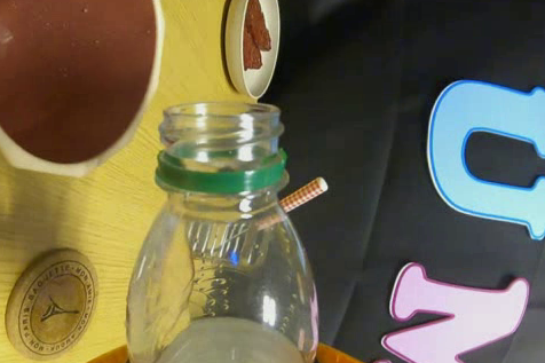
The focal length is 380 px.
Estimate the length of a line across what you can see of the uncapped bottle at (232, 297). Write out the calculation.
True span: about 5.3 cm
Opposite edges: (127, 297), (315, 297)
Apparent span = 315 - 127 = 188 px
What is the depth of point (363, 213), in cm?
64.0
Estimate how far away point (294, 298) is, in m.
0.10
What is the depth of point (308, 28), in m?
0.75
